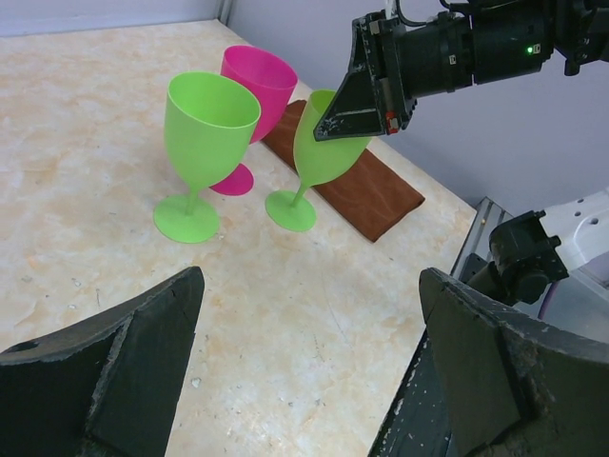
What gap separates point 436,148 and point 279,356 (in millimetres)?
571

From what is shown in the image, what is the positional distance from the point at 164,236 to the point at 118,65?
1.133 ft

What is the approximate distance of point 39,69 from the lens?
506 millimetres

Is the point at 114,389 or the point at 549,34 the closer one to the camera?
the point at 114,389

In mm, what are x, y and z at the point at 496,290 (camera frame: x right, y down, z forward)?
(241, 79, 476)

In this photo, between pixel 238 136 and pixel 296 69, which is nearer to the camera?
pixel 238 136

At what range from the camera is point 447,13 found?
28.6cm

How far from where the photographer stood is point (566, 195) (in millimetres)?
686

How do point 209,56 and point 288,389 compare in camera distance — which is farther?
point 209,56

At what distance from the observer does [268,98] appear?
1.272 ft

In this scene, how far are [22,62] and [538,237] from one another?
703mm

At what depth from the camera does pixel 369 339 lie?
430 mm

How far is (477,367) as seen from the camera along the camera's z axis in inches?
3.83

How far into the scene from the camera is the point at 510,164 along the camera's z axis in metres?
0.710

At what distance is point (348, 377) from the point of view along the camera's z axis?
0.388 metres

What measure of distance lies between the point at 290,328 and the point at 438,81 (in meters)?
0.277

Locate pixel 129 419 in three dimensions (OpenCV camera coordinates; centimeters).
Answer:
(-4.4, 4.7, 9.1)

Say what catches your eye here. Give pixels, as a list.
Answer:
- pink glass [262,80]
